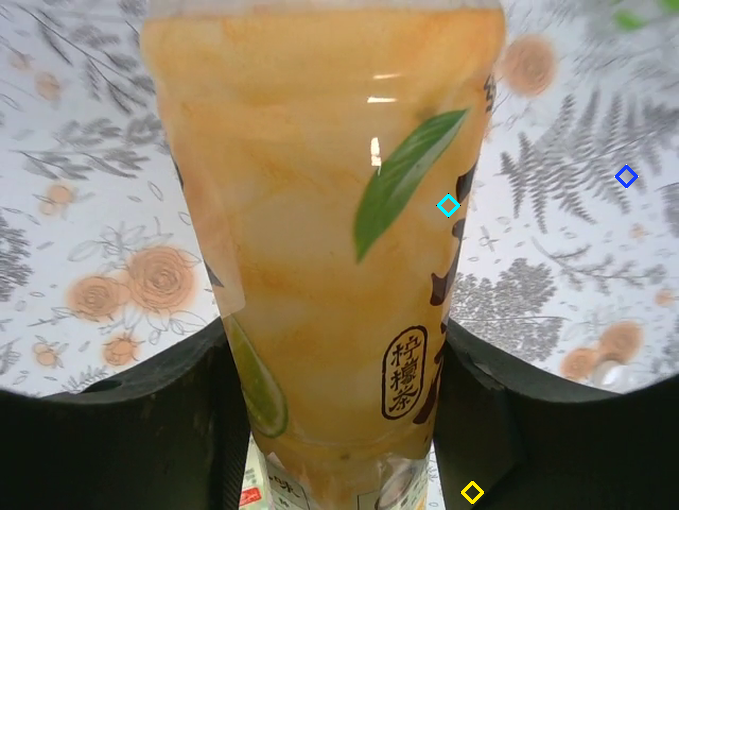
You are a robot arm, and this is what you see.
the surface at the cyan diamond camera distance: 0.07 metres
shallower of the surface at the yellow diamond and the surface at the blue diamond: The surface at the yellow diamond
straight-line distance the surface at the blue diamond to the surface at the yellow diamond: 0.32 metres
